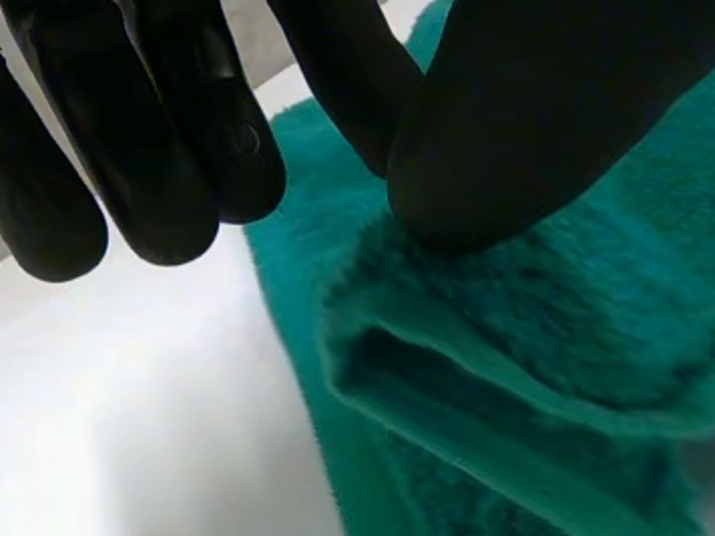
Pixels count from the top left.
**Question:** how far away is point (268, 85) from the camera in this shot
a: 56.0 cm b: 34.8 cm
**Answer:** a: 56.0 cm

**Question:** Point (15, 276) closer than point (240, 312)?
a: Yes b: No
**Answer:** b: No

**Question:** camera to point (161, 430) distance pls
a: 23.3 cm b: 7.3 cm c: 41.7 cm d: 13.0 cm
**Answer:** a: 23.3 cm

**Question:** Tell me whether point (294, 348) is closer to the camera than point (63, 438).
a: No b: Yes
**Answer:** b: Yes

